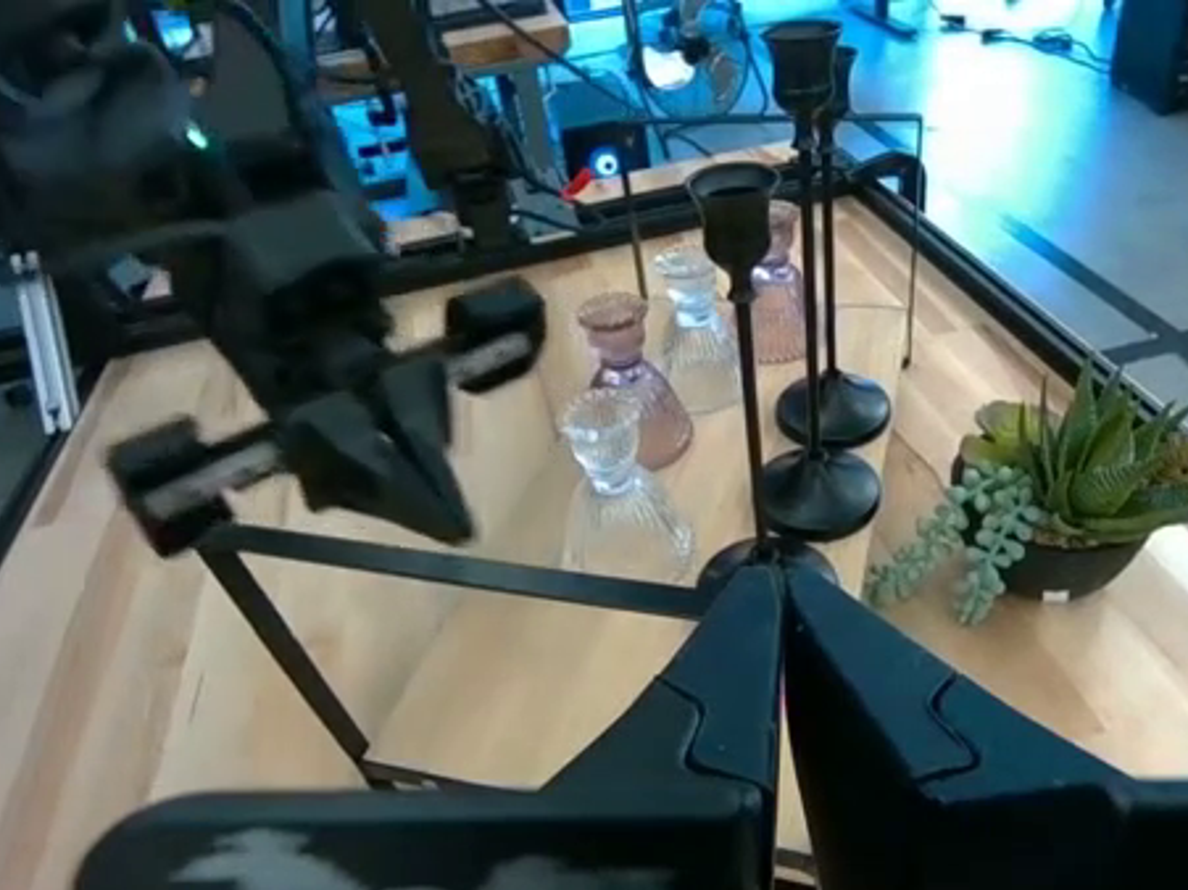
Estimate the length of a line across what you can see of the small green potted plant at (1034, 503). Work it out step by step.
Real size ≈ 10.7 cm
Edges: (999, 403), (1068, 599)
Apparent size = √((1068 − 999)² + (599 − 403)²) = 208 px
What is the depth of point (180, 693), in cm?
46.2
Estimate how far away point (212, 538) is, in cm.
27.8
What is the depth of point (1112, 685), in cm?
40.9
